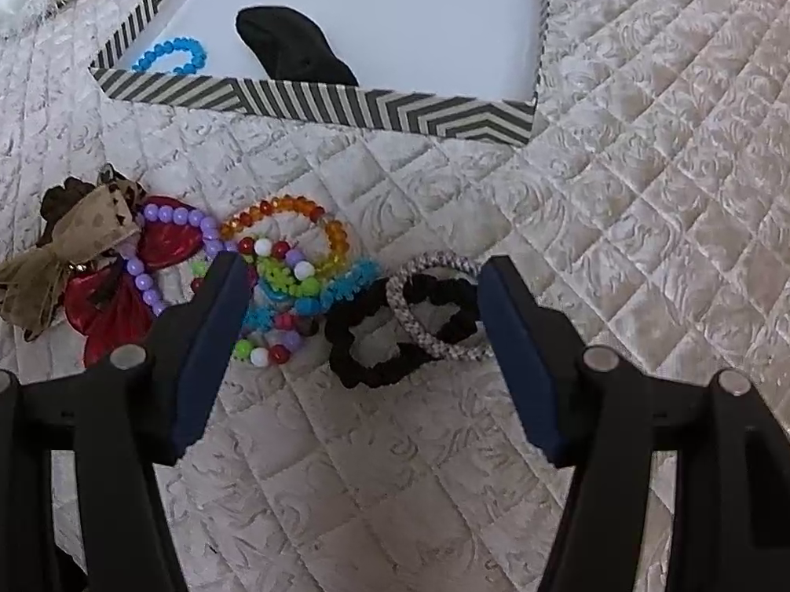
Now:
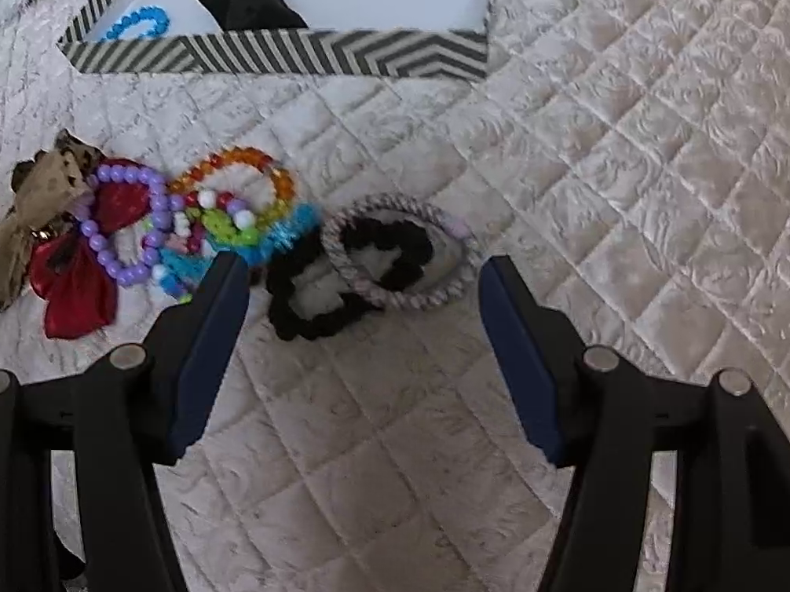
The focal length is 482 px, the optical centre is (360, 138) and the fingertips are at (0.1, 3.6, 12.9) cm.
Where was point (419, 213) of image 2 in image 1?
[471, 271]
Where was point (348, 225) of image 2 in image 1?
[408, 282]
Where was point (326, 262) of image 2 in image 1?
[387, 315]
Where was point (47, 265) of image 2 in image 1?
[87, 300]
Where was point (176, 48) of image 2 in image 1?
[222, 88]
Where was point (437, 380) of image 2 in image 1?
[486, 422]
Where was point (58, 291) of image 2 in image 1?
[100, 328]
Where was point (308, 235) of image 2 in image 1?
[369, 289]
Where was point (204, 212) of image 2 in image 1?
[258, 259]
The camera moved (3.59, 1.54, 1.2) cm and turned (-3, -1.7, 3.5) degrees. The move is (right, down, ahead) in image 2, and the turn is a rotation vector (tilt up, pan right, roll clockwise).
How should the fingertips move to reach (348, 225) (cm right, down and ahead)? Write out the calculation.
Same point in image 1: (408, 282)
Lens distortion: small
Without the rotation = (408, 282) rotated by (3, 1.7, -3.5) degrees = (430, 252)
Parallax in x = 430 - 348 = 82 px
Pixels from centre = 430 - 360 = 70 px
Depth = (focal length * move right - pixels from centre * move ahead) / parallax = (482 * 3.59 - 70 * 1.2) / 82 = (1730.38 - 84) / 82 = 1646.38 / 82 = 20.1 cm
Right of the camera = (x - centre x) * depth / focal length = (348 - 360) * 20.1 / 482 = -0.5 cm
Down from the camera = (y - centre y) * depth / focal length = (225 - 138) * 20.1 / 482 = 3.6 cm
From the fingertips = (right, down, depth) - fingertips = (-0.5, 3.6, 20.1) - (0.1, 3.6, 12.9) = (-0.6, 0.0, 7.2) cm
Would closing now pinch that exact spot? no
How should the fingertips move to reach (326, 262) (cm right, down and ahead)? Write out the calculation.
Same point in image 1: (387, 315)
Lens distortion: small
Without the rotation = (387, 315) rotated by (3, 1.7, -3.5) degrees = (411, 285)
Parallax in x = 411 - 326 = 85 px
Pixels from centre = 411 - 360 = 51 px
Depth = (focal length * move right - pixels from centre * move ahead) / parallax = (482 * 3.59 - 51 * 1.2) / 85 = (1730.38 - 61.2) / 85 = 1669.18 / 85 = 19.6 cm
Right of the camera: about -1.4 cm
Down from the camera: about 5.2 cm
From the fingertips = (right, down, depth) - fingertips = (-1.4, 5.2, 19.6) - (0.1, 3.6, 12.9) = (-1.5, 1.6, 6.7) cm
Would closing now pinch that exact spot? no
